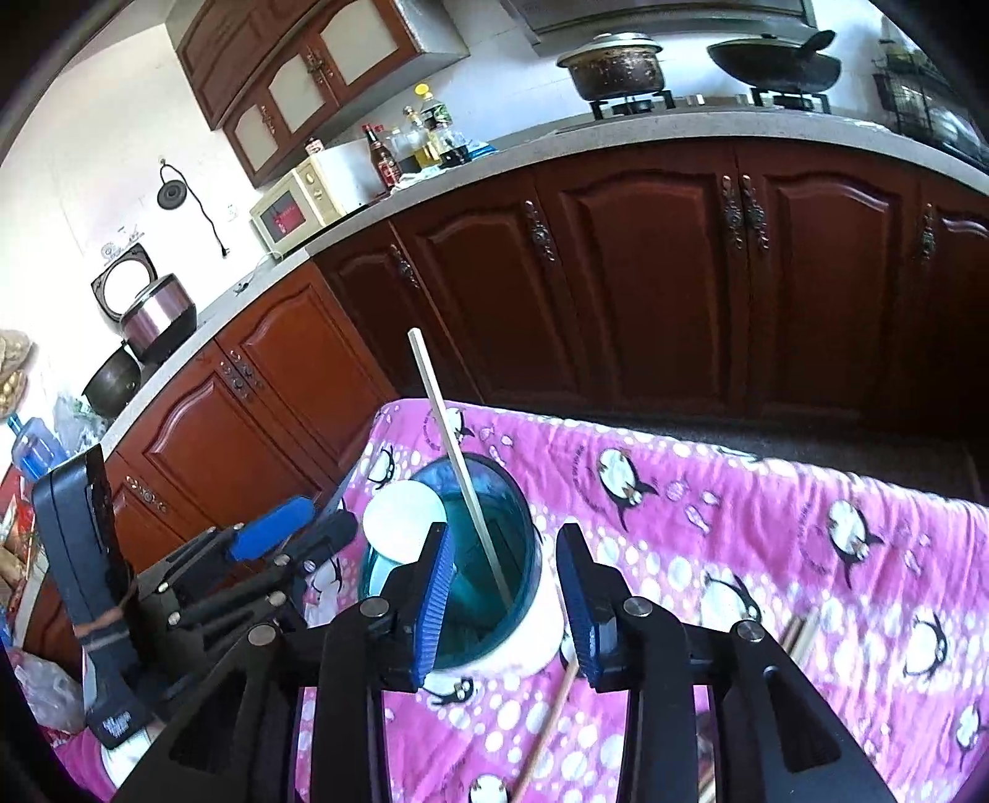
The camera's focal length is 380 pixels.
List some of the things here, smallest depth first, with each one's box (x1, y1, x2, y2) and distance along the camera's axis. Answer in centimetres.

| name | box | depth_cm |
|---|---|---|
| wooden chopstick | [511, 657, 579, 803] | 21.0 |
| glass sauce bottle | [362, 124, 402, 190] | 96.1 |
| white microwave oven | [251, 140, 385, 256] | 102.2 |

